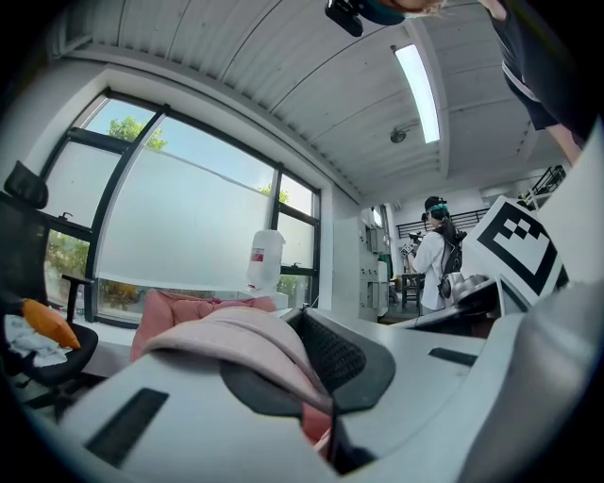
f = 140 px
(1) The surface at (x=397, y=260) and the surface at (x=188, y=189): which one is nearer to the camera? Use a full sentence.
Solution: The surface at (x=397, y=260) and the surface at (x=188, y=189) differ in depth, and the closer of them is the surface at (x=188, y=189).
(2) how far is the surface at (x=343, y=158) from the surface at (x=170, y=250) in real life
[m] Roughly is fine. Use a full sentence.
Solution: As the crow flies, the surface at (x=170, y=250) to the surface at (x=343, y=158) is 2.8 m.
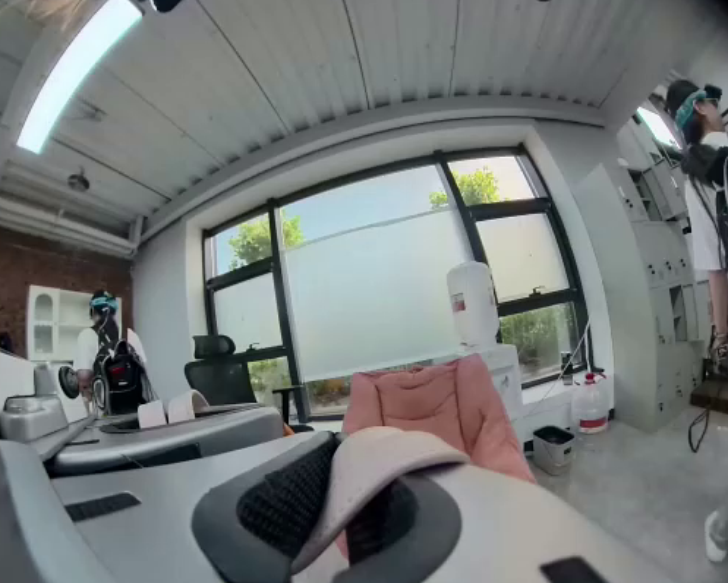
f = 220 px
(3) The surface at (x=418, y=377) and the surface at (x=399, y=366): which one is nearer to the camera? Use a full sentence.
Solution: The surface at (x=418, y=377) and the surface at (x=399, y=366) differ in depth, and the closer of them is the surface at (x=418, y=377).
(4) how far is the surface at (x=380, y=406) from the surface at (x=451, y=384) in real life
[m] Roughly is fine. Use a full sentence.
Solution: As the crow flies, the surface at (x=451, y=384) to the surface at (x=380, y=406) is 0.4 m.
